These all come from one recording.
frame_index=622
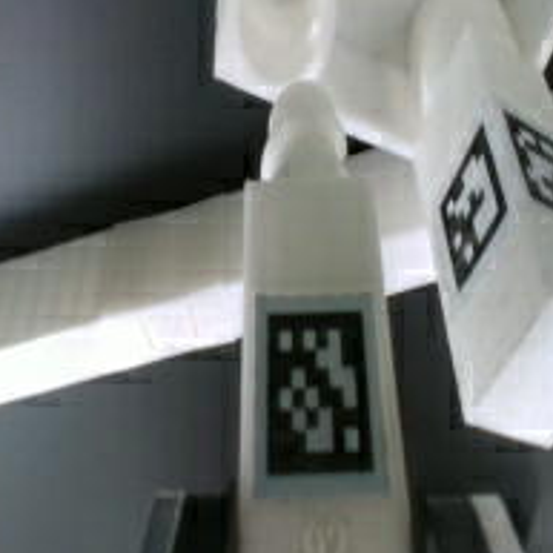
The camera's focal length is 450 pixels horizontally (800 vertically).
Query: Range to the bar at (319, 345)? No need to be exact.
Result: Approximately 8 cm.
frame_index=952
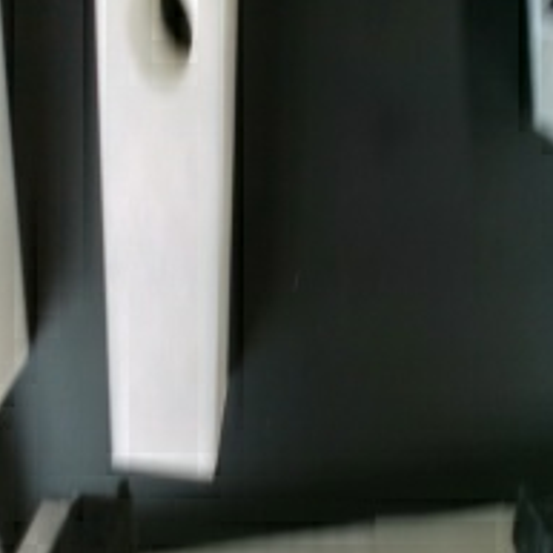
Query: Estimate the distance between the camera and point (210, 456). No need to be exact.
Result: Approximately 14 cm.
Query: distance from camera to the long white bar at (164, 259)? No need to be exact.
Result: Approximately 12 cm.
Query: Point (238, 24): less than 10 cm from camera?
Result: No.
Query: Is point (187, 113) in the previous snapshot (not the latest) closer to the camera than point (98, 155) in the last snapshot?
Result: No.
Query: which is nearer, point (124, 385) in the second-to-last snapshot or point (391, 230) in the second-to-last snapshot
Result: Point (391, 230) in the second-to-last snapshot.
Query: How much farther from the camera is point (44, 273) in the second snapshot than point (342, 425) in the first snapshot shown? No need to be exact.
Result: 9 cm.
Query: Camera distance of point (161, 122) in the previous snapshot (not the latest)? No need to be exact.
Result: Approximately 18 cm.
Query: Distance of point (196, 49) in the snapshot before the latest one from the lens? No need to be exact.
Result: Approximately 17 cm.
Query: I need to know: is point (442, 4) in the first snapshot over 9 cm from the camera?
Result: Yes.
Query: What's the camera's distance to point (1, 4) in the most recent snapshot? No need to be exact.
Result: Approximately 14 cm.
